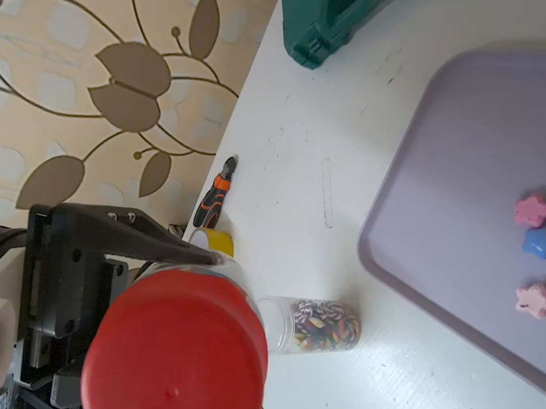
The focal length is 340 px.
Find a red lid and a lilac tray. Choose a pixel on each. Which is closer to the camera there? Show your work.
Red lid: at (177, 355), depth ≈ 11.6 cm
Lilac tray: at (507, 106), depth ≈ 28.9 cm
Compare the depths: 11.6 < 28.9
Closer: red lid
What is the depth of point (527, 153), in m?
0.274
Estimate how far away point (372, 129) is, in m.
0.400
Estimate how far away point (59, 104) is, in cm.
62.5
